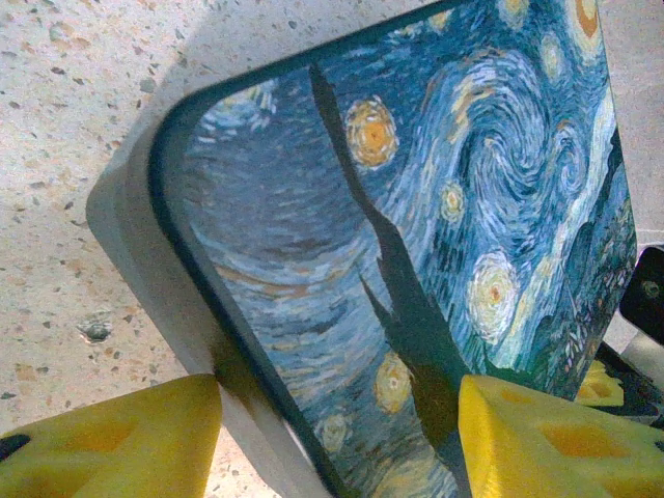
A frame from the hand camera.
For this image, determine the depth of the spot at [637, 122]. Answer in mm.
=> 435mm
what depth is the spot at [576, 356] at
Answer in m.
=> 0.135m
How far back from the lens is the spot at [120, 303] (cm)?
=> 11.5cm
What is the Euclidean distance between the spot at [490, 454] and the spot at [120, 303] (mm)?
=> 101mm
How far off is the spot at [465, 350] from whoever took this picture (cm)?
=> 9.4cm
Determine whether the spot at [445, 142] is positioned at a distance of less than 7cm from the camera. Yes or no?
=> no
